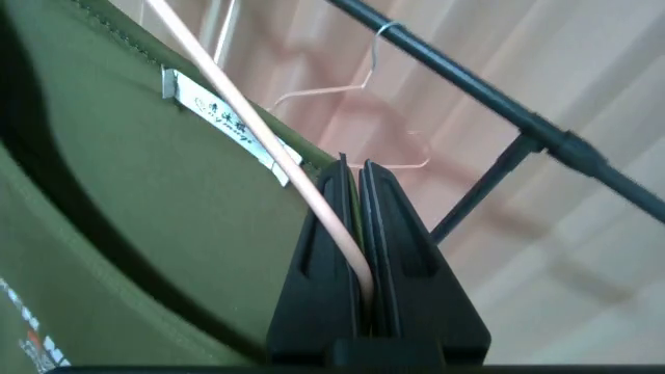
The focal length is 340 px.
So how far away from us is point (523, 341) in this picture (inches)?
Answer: About 32.0 in from the camera.
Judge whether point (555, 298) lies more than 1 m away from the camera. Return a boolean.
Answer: false
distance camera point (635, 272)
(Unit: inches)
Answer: Roughly 24.7 in.
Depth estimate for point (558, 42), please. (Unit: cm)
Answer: Somewhere near 48.9 cm.
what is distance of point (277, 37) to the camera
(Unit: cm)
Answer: Roughly 62.8 cm.
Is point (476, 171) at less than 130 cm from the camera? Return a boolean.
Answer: true
